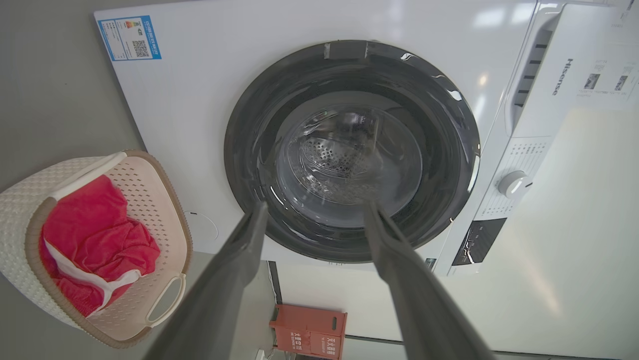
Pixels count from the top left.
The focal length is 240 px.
> Find a dial and give the pixel. Not visible? Then just say 'None'.
(514, 183)
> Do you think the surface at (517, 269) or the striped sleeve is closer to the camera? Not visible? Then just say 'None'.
None
> How far would I have to move to get from the surface at (544, 178) to the surface at (351, 75) in a straight line?
93.5 centimeters
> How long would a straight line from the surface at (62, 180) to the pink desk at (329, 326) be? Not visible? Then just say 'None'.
None
